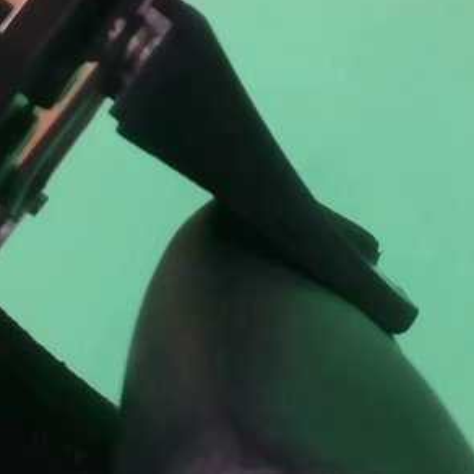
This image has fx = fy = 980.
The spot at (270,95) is 0 in above the work surface.
